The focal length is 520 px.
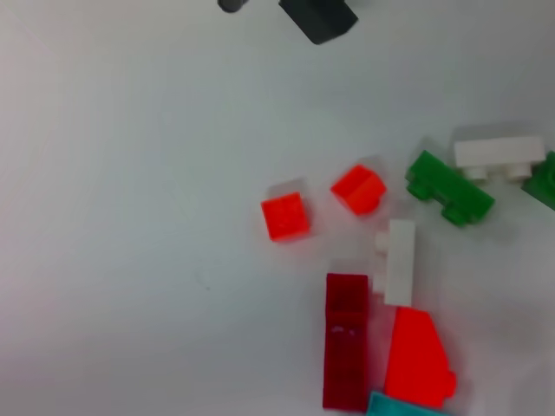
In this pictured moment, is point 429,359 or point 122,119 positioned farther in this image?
point 122,119

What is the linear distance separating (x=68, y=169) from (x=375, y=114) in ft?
0.430

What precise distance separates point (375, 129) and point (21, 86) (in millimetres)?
155

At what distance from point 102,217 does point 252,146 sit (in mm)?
69

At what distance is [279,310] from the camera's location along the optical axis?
0.676 feet

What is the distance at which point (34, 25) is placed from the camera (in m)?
0.236

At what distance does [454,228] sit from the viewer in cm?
20.5

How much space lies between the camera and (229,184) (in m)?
0.216

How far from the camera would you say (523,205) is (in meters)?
0.203

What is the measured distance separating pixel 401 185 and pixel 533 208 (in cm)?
5.0

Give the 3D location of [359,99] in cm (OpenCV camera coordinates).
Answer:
(3.2, -4.6, 21.6)

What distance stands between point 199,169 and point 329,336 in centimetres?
8.5

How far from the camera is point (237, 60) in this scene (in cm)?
22.4

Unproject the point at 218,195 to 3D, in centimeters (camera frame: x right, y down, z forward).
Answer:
(-2.6, -0.6, 21.6)

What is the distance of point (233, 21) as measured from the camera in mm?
227

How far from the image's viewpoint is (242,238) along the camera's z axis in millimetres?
212

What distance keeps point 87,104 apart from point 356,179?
121mm

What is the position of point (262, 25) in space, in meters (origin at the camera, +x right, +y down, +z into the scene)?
(-0.009, -0.079, 0.225)

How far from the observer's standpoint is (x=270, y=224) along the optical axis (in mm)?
201

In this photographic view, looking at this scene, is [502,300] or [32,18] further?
[32,18]

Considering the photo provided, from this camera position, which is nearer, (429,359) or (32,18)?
(429,359)
